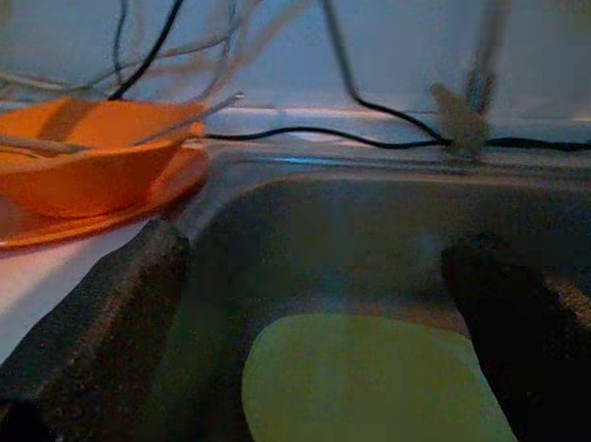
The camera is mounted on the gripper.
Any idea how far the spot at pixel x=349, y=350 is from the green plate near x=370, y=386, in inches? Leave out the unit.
1.8
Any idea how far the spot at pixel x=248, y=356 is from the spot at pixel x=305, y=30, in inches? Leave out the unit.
12.7
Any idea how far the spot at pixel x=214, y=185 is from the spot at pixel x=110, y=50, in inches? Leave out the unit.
8.5
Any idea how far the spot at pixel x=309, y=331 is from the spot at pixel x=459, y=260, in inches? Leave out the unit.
12.2
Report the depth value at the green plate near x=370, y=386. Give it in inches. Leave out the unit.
12.6
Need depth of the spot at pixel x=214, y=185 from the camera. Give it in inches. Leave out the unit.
13.5
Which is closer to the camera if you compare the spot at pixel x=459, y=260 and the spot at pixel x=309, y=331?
spot at pixel x=459, y=260
